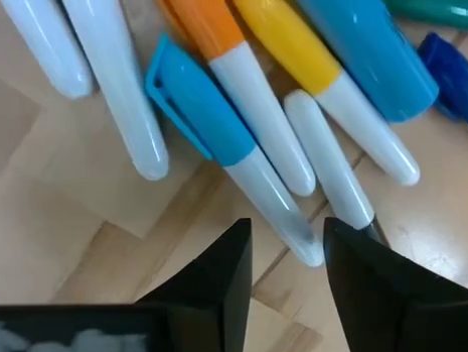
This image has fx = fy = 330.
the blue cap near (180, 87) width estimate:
1.5 centimetres.
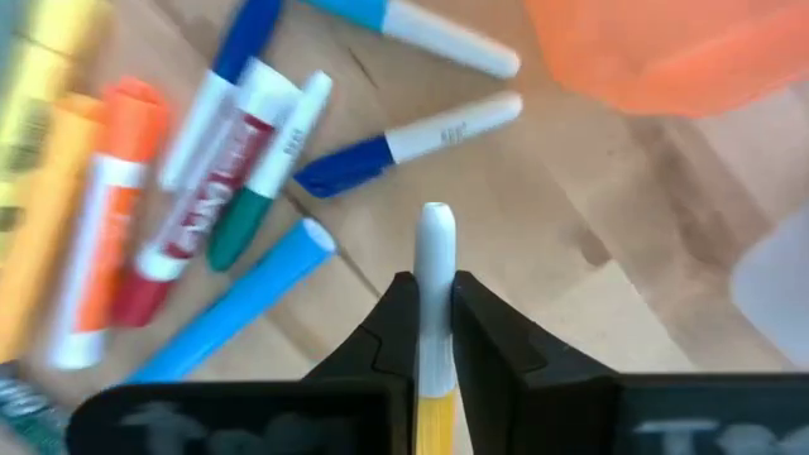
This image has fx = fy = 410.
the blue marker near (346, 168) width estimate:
1.3 centimetres.
